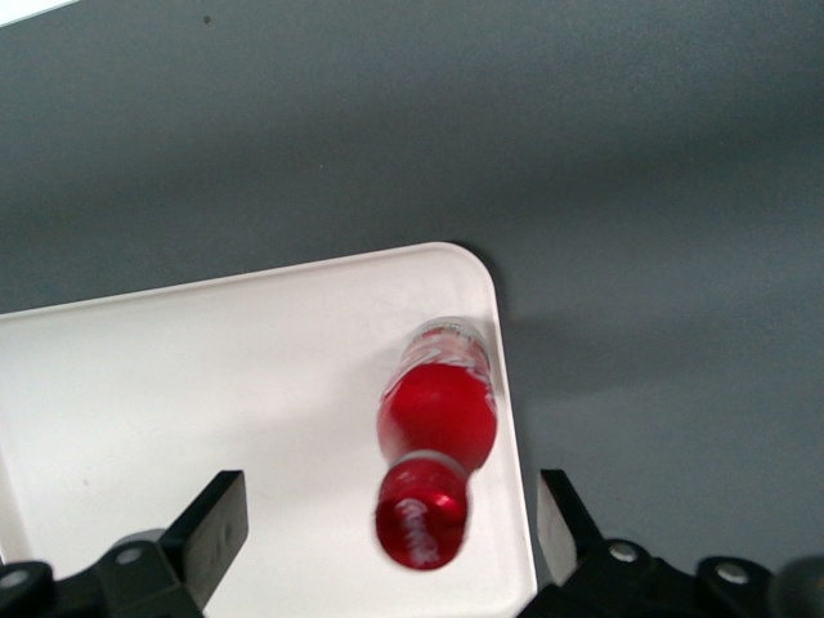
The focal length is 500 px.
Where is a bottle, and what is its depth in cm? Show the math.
Location: (435, 415)
Edge pixels: (379, 442), (491, 445)
Apparent size = sqrt((491 - 379)^2 + (445 - 442)^2) = 112 px
True size ≈ 4.5 cm
Distance from the camera = focal length * true size / apparent size = 500 * 4.5 / 112 = 20.1 cm
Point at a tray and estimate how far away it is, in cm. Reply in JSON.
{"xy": [142, 393], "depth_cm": 33.5}
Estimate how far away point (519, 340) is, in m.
0.311
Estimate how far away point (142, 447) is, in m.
0.341
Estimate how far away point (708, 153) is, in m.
0.286
